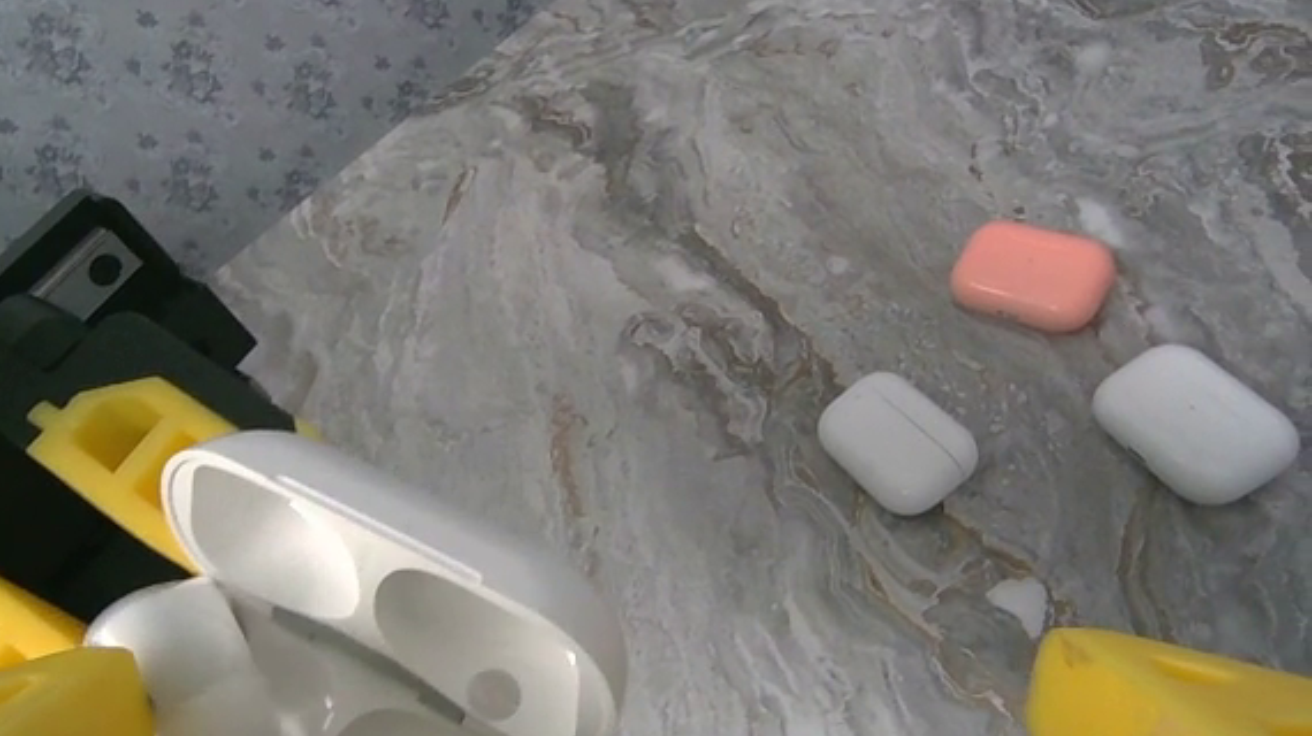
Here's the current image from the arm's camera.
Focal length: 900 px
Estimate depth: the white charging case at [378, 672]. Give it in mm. 102
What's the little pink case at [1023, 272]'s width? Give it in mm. 42
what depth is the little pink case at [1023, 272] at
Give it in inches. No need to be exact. 15
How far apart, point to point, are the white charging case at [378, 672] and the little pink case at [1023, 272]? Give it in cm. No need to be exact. 35
